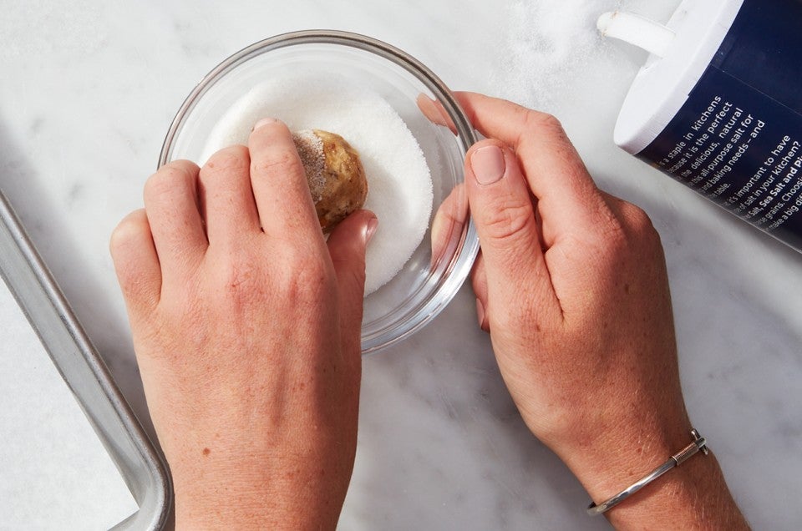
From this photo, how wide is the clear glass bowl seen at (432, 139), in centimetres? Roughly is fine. 12 centimetres
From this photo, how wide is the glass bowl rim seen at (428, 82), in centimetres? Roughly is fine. 12 centimetres
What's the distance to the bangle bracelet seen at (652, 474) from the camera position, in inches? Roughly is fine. 15 inches
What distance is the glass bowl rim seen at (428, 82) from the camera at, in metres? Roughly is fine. 0.39 metres
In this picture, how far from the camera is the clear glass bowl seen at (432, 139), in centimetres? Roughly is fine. 41 centimetres
